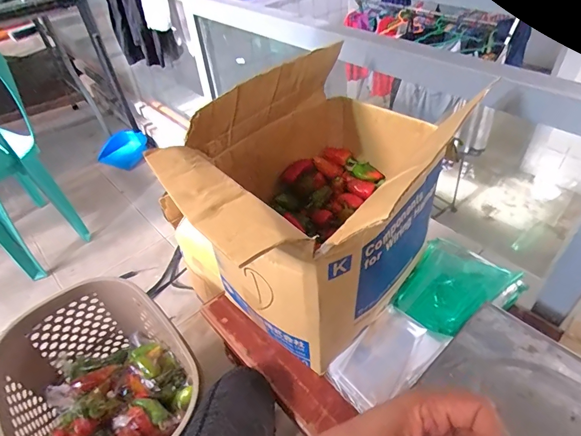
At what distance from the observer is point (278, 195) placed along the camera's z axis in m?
0.818

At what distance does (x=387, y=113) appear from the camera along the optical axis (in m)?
0.716

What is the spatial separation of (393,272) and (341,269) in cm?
16.6

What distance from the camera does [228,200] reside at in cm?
48.3

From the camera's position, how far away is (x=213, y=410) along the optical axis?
1.816 ft

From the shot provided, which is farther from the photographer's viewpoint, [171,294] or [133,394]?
[171,294]

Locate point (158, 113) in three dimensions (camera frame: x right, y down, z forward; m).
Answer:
(-0.766, -0.610, 2.215)

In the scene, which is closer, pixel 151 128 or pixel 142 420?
pixel 142 420

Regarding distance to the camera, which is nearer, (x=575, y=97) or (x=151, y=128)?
(x=575, y=97)

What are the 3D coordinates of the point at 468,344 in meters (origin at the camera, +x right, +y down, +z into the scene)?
(0.258, 0.183, 0.551)

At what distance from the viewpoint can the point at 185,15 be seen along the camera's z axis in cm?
126.9

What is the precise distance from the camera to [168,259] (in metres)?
1.492

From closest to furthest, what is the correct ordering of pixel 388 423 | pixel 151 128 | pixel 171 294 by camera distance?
pixel 388 423, pixel 171 294, pixel 151 128

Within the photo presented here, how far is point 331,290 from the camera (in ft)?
1.674

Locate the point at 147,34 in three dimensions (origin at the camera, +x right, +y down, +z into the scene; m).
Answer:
(-0.529, -0.678, 1.407)

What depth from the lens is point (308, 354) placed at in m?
0.622

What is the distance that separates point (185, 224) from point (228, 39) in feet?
2.180

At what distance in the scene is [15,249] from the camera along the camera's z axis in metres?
1.547

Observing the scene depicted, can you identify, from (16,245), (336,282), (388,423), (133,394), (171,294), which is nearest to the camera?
(388,423)

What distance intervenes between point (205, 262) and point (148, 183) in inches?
39.03

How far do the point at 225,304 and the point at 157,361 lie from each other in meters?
0.260

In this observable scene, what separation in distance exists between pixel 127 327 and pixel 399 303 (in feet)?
2.298

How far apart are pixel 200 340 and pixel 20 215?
1.291 meters
